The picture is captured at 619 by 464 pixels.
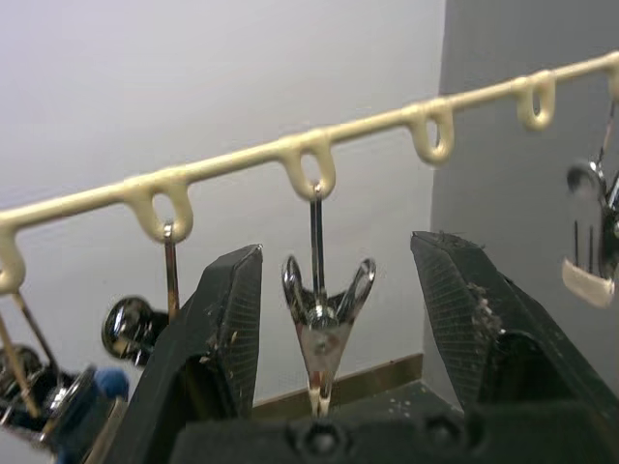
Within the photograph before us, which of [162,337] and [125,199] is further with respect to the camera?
[125,199]

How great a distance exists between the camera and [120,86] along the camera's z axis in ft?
2.196

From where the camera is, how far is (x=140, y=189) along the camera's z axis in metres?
0.105

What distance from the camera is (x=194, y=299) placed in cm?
7.5

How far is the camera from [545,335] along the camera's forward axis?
63mm

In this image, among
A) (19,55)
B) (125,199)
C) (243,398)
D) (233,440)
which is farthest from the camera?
(19,55)

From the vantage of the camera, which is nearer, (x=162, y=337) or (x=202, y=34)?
(x=162, y=337)

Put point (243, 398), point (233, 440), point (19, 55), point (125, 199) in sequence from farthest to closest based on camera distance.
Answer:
point (19, 55) > point (125, 199) > point (243, 398) > point (233, 440)

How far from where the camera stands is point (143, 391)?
2.39 inches

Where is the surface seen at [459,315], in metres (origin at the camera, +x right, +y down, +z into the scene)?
(0.029, 0.017, 0.075)

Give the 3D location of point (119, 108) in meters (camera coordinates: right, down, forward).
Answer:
(-0.351, -0.215, 0.681)

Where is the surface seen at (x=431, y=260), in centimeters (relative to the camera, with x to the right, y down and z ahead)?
(2.9, 0.8, 9.4)

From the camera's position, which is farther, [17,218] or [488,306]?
[17,218]

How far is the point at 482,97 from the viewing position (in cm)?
13.0

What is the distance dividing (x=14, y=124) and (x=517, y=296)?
2.646ft

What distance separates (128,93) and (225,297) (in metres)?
0.726

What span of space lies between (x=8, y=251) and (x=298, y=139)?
0.084m

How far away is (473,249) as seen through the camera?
0.084 metres

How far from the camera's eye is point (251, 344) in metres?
0.088

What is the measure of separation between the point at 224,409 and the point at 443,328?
50mm

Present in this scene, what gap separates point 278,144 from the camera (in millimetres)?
114

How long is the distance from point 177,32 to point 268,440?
2.485 ft

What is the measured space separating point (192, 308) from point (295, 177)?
5.9cm
